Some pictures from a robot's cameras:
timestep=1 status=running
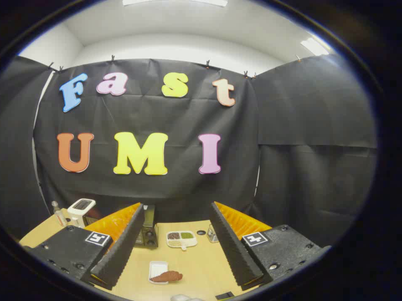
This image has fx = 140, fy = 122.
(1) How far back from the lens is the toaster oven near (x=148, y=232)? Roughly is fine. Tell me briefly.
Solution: 422 mm or so.
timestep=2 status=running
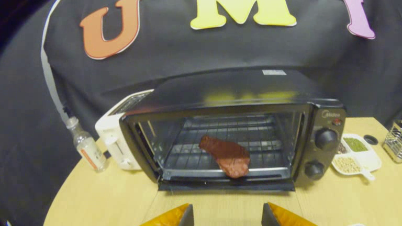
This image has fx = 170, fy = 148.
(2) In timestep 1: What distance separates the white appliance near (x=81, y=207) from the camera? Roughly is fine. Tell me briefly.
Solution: Estimated at 447 mm.
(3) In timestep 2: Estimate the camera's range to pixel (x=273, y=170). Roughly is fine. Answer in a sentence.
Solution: It's about 264 mm away.
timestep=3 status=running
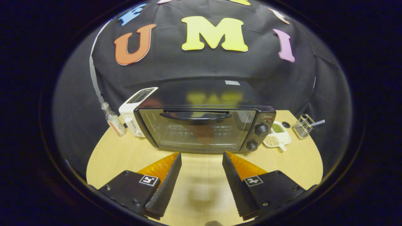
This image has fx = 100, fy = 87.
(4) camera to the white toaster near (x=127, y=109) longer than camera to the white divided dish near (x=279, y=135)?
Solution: no
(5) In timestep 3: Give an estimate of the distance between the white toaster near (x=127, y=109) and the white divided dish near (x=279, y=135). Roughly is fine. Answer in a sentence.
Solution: It's about 586 mm.
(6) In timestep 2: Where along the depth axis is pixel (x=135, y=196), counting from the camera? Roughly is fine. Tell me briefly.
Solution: About 311 mm from the camera.
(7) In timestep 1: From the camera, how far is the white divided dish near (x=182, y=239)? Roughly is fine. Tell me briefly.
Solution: Maybe 558 mm.
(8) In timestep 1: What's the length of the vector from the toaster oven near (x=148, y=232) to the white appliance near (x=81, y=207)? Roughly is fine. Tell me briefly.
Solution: Approximately 443 mm.
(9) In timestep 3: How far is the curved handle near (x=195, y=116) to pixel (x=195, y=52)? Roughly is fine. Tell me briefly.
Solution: roughly 435 mm
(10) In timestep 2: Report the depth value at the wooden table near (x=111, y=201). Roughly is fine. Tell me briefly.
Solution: Close to 302 mm.
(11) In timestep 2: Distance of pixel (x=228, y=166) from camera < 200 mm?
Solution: no
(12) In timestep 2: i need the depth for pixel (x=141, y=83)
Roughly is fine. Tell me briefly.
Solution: 588 mm or so.
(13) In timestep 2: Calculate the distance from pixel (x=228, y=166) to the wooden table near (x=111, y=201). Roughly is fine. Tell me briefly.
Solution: roughly 297 mm
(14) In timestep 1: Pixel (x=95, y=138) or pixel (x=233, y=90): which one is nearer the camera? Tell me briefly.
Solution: Should be pixel (x=95, y=138).
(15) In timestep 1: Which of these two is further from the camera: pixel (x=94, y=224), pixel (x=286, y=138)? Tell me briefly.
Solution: Pixel (x=286, y=138), I'd say.
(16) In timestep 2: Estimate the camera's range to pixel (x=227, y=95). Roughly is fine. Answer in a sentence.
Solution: It's about 239 mm away.
